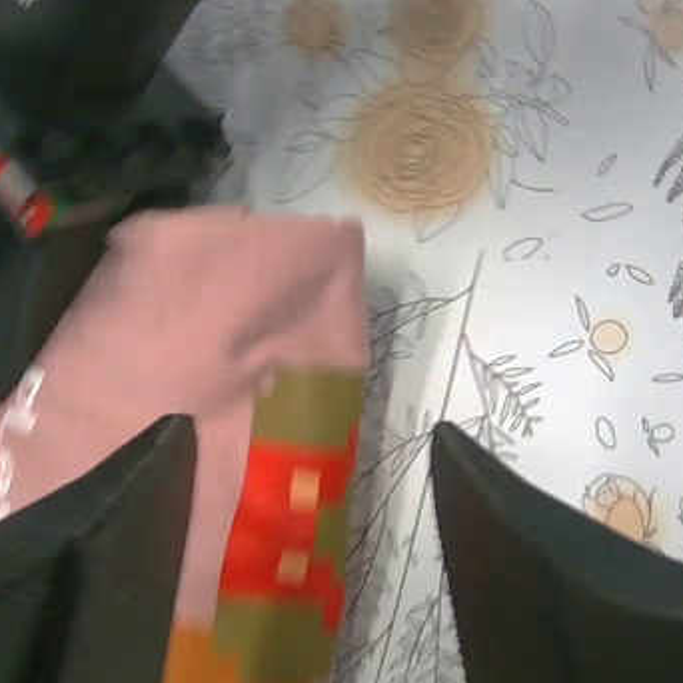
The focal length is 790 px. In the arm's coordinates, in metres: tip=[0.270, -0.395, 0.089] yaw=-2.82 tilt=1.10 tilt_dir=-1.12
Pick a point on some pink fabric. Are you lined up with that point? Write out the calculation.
Pink fabric: pixel (212, 294)
Where the gripper would land, going straight down: (350, 449)
Offset right in the image ~ -0.034 m
Offset up in the image ~ 0.039 m
Image right, in the arm's axes = (cos(yaw), sin(yaw)) = (cos(-2.82), sin(-2.82)) = (-0.949, -0.316)
Image up, in the arm's axes = (-sin(yaw), cos(yaw)) = (0.316, -0.949)
Move = offset right * image right + offset up * image up = -0.034 * (-0.949, -0.316) + 0.039 * (0.316, -0.949) = (0.045, -0.026) m
New position = tip + move = (0.270, -0.395) + (0.045, -0.026) = (0.315, -0.421) m
Length of the move = sqrt(0.045**2 + (-0.026)**2) = 0.052 m
Lined up (within 0.02 m)? 0.052 >= 0.02, so no
